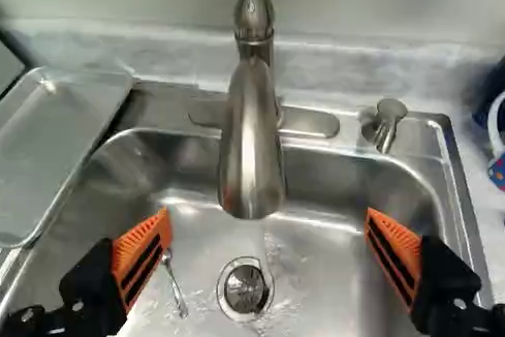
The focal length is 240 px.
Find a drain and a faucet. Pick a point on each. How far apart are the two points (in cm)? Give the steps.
Drain: at (244, 293), depth ≈ 46.5 cm
Faucet: at (251, 175), depth ≈ 15.5 cm
Gap in the image plane ≈ 24.5 cm
Depth gap = 46.5 - 15.5 = 31.0 cm
Total distance = √(gap in the image plane² + depth gap²) = √(24.5² + 31.0²) = 39.5 cm
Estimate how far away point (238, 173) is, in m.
0.157
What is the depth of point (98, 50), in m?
0.431
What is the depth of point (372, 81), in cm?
38.9
